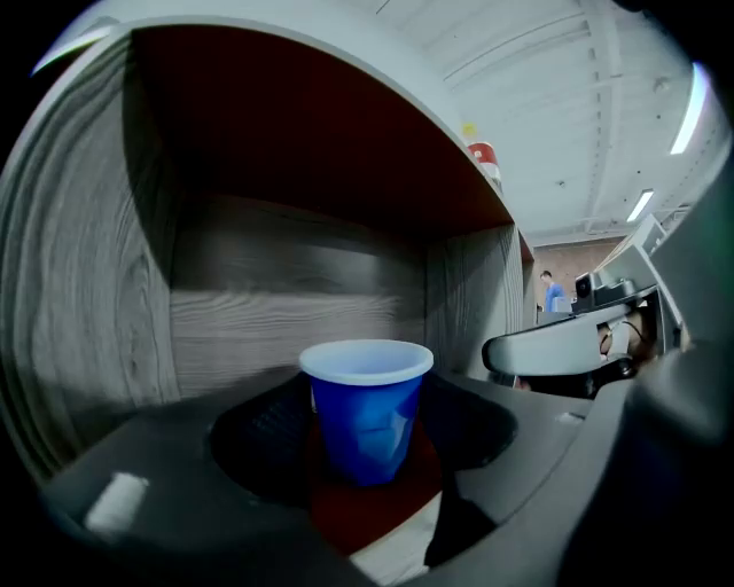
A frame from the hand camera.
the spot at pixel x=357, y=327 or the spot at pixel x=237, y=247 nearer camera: the spot at pixel x=237, y=247
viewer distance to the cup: 6.3 cm
